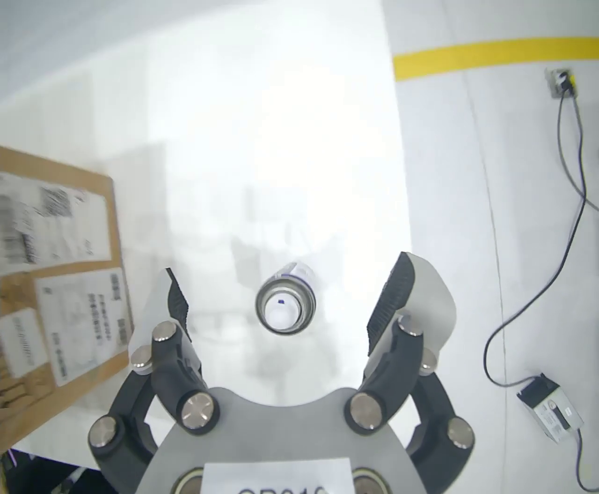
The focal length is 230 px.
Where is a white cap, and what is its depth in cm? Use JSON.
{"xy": [281, 311], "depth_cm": 14.0}
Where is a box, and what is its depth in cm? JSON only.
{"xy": [65, 313], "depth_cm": 20.8}
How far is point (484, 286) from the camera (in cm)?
72.1
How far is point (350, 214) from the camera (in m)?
0.24
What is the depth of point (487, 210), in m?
0.70
